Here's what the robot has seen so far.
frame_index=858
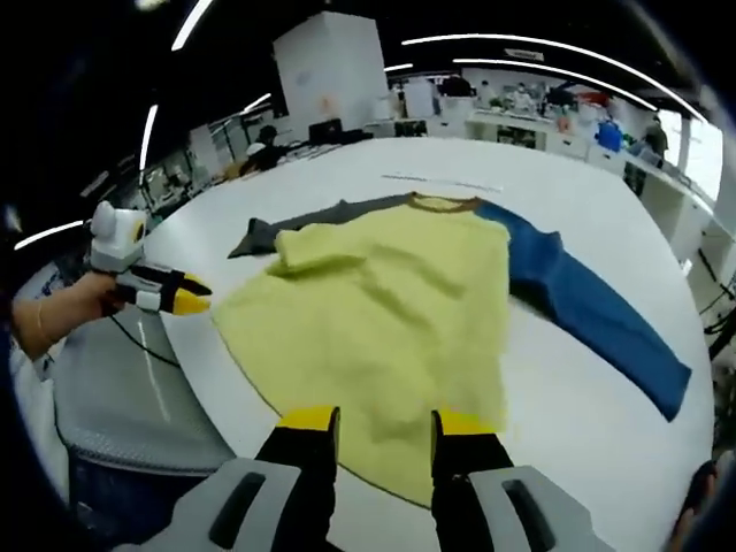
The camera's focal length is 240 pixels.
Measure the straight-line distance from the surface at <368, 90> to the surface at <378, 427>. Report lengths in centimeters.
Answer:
A string stretched from the surface at <368, 90> to the surface at <378, 427> would measure 353.4 centimeters.
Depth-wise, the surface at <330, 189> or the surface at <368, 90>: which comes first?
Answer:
Of the two, the surface at <330, 189> and the surface at <368, 90>, the one nearest the camera is the surface at <330, 189>.
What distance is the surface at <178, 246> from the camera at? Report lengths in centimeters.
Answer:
The range from the camera to the surface at <178, 246> is 57.0 centimeters.
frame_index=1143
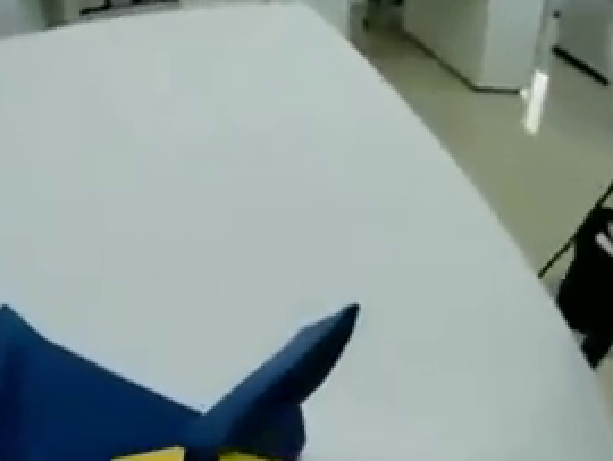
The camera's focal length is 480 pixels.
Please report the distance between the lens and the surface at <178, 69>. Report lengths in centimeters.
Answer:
The z-distance from the camera to the surface at <178, 69> is 59.2 centimeters.
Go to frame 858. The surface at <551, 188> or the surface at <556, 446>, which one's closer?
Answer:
Between the surface at <551, 188> and the surface at <556, 446>, the nearer to the camera turns out to be the surface at <556, 446>.
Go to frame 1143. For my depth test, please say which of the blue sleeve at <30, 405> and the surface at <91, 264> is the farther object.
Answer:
Of the two, the blue sleeve at <30, 405> and the surface at <91, 264>, the farther is the surface at <91, 264>.
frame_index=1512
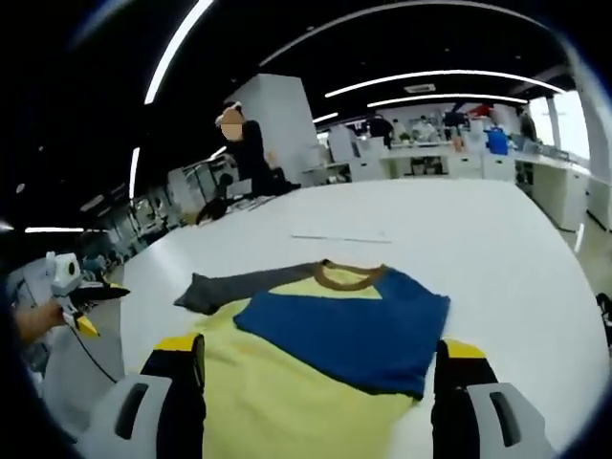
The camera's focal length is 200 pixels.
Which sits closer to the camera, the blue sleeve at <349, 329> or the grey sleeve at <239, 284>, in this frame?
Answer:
Comparing how far the blue sleeve at <349, 329> and the grey sleeve at <239, 284> are from the camera, the nearer is the blue sleeve.
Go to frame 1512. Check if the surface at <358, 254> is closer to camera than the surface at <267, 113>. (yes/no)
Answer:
Yes
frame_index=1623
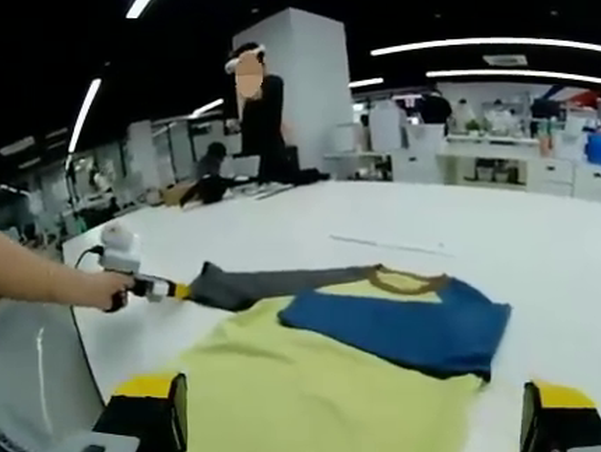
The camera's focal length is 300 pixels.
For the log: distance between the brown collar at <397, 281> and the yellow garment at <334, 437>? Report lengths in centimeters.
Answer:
The straight-line distance between the brown collar at <397, 281> and the yellow garment at <334, 437> is 28.0 centimeters.
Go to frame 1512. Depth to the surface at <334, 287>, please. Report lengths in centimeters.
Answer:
Looking through the camera, the surface at <334, 287> is about 32.1 centimeters away.
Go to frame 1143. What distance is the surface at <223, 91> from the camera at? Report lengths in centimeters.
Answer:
The surface at <223, 91> appears at a camera distance of 53.1 centimeters.
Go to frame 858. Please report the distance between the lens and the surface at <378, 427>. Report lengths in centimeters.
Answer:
The camera's distance to the surface at <378, 427> comes out to 16.6 centimeters.
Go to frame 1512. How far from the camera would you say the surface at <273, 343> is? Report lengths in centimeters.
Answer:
Looking through the camera, the surface at <273, 343> is about 24.3 centimeters away.
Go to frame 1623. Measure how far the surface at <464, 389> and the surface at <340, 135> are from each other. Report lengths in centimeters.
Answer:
From the surface at <464, 389> to the surface at <340, 135> it is 295.7 centimeters.
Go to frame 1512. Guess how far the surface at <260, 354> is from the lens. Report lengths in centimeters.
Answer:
The surface at <260, 354> appears at a camera distance of 23.1 centimeters.
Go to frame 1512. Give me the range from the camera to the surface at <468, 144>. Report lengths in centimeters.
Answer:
The camera's distance to the surface at <468, 144> comes out to 142.4 centimeters.
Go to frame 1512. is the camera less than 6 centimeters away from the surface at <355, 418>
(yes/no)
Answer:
No
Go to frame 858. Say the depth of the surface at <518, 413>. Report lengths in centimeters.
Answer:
Relative to the camera, the surface at <518, 413> sits at a depth of 15.1 centimeters.
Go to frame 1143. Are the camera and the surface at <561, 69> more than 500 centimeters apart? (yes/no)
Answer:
No
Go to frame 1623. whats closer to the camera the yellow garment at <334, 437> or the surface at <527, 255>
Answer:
In the comparison between the yellow garment at <334, 437> and the surface at <527, 255>, the closer to the camera is the yellow garment at <334, 437>.
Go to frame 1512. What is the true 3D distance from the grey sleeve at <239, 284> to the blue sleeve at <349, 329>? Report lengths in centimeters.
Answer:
The straight-line distance between the grey sleeve at <239, 284> and the blue sleeve at <349, 329> is 26.7 centimeters.
